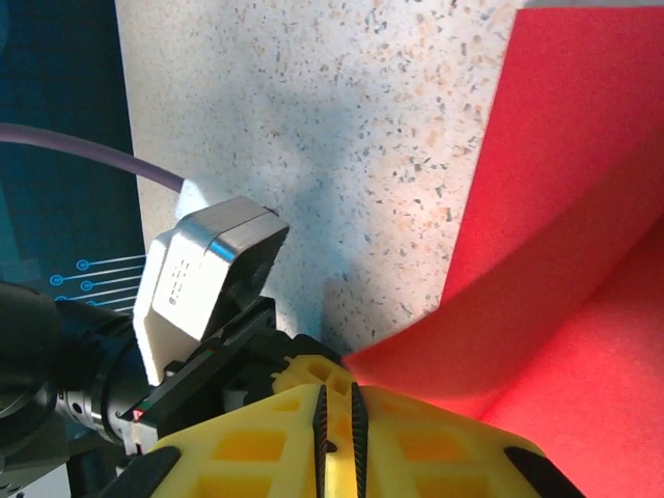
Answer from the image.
Query: which is deeper the point at x=50, y=460 or the point at x=520, y=38
Result: the point at x=50, y=460
Query: Based on this photo, what's the distance between the point at x=520, y=38 and the point at x=449, y=83? Roughly is fine.
Result: 1 inch
Query: What is the direct line distance between the point at x=107, y=343 and the point at x=50, y=460? Roughly is fine.
Result: 3 inches
